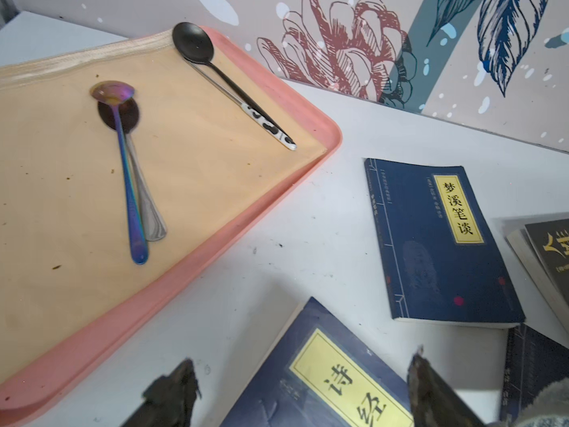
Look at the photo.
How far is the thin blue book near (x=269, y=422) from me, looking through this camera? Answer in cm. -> 16.8cm.
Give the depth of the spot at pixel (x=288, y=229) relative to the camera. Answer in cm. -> 26.6cm.
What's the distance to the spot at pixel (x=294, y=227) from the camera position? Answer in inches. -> 10.6in.
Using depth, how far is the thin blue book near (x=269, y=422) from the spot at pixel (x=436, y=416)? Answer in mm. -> 129mm.
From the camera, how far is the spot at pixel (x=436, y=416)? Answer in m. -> 0.072m.
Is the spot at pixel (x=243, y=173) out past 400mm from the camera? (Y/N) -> N.
